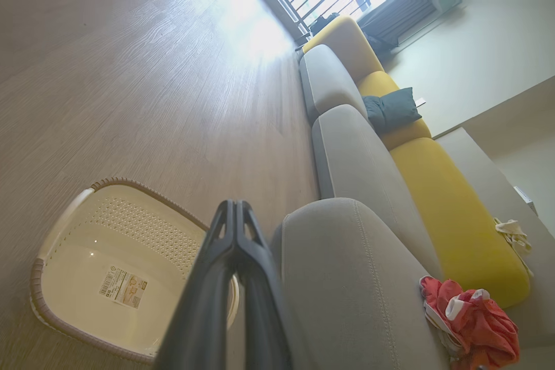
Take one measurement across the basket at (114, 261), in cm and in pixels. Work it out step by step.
Real span ≈ 22.5 cm
Opposite edges: (82, 340), (145, 187)
Span in the image = √((145 - 82)² + (340 - 187)²) = 165 px
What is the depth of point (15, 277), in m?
0.364
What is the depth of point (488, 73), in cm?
189.2
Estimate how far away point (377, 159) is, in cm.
126.0
